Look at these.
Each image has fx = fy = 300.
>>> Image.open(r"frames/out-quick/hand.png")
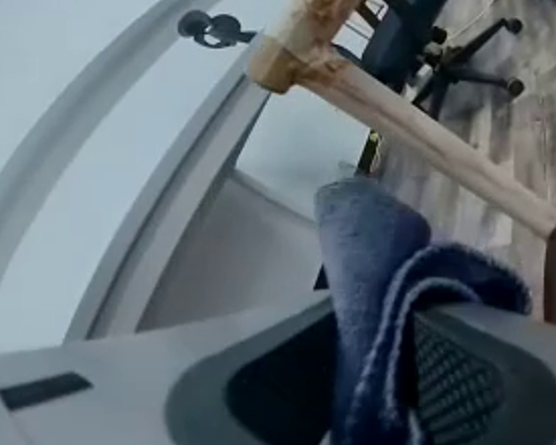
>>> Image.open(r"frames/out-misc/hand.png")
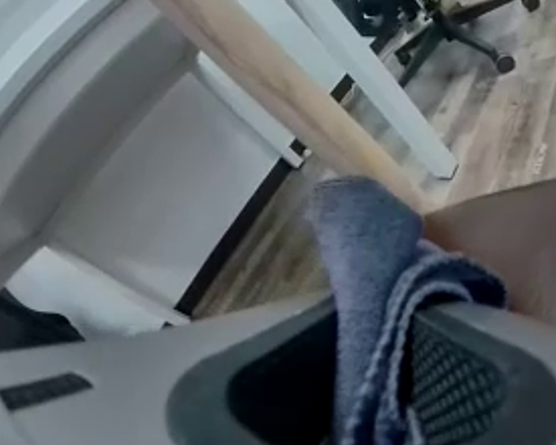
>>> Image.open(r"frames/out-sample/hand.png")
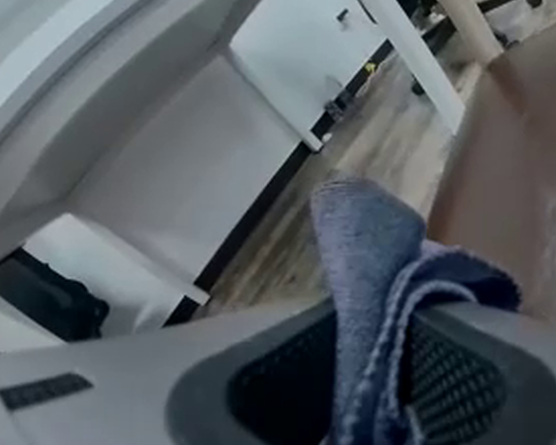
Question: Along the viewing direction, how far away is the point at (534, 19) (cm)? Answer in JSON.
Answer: {"estimate_cm": 71.2}

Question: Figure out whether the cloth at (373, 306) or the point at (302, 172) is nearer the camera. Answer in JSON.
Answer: {"estimate": "cloth at (373, 306)"}

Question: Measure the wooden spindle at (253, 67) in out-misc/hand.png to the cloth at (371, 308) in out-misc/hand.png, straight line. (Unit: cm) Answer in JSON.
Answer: {"estimate_cm": 10.2}

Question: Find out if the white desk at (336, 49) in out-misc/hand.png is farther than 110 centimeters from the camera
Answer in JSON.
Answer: {"estimate": false}

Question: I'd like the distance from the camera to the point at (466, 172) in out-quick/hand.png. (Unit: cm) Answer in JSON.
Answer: {"estimate_cm": 17.1}

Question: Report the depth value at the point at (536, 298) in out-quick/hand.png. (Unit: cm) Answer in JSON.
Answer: {"estimate_cm": 51.4}

